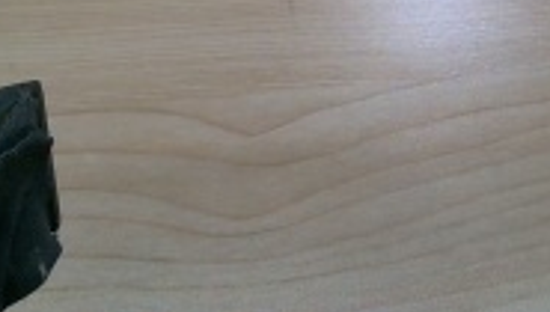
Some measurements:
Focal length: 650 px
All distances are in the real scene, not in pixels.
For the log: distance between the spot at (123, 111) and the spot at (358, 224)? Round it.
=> 0.07 meters.
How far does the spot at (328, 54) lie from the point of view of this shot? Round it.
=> 0.18 meters.
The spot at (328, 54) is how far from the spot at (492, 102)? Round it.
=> 0.05 meters.
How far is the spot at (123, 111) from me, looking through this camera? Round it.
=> 0.17 meters.
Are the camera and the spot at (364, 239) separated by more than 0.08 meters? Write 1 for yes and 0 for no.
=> 1
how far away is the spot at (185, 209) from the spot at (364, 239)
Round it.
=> 0.04 meters.
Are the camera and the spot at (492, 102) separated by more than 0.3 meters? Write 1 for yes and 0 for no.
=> 0
